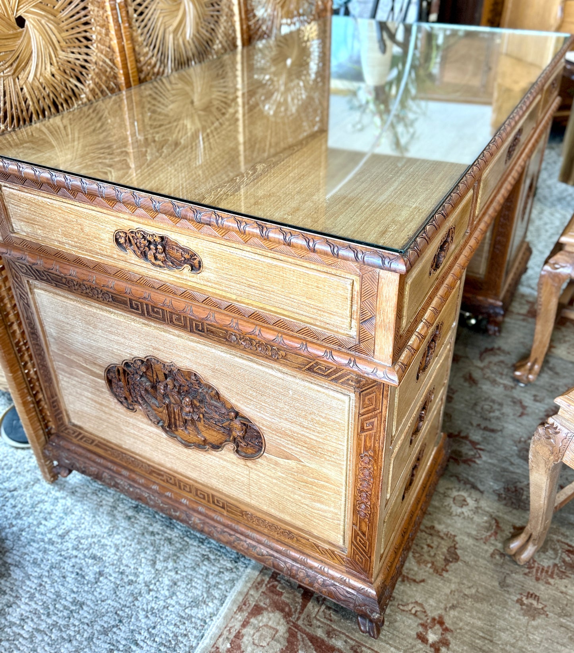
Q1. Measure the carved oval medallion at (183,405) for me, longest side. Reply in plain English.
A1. In the real world, the longest dimension of the carved oval medallion at (183,405) is about 27 centimeters.

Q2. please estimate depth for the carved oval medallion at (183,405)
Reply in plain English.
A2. The camera sees the carved oval medallion at (183,405) at a depth of 140 centimeters.

